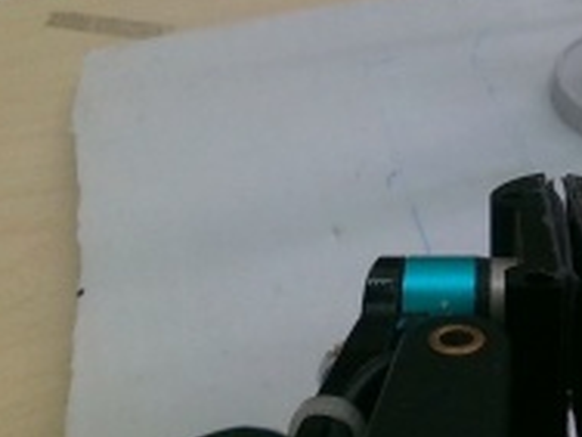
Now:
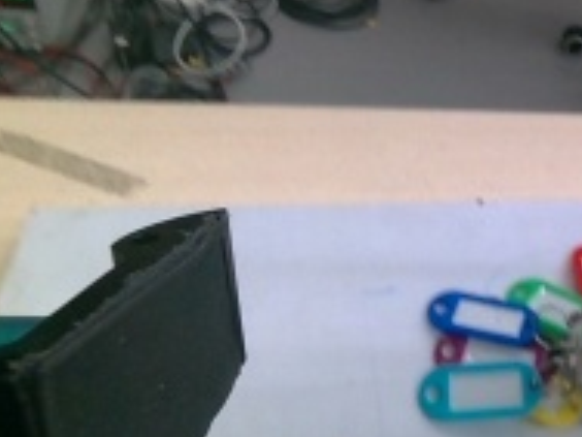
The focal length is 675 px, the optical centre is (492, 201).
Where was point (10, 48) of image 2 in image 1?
hidden
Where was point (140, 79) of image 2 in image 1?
hidden
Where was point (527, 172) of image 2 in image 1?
out of view
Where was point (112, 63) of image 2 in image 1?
hidden
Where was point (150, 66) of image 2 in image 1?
hidden
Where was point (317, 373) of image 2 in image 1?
[335, 127]
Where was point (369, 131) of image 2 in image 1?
out of view
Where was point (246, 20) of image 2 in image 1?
out of view
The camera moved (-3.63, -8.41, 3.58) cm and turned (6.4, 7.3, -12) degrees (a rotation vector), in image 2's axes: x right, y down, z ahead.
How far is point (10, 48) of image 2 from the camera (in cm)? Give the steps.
Match in image 1: hidden, so can't triangulate
Estimated depth: about 108.4 cm
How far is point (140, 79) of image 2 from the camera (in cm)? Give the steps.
Match in image 1: hidden, so can't triangulate
Estimated depth: about 110.1 cm
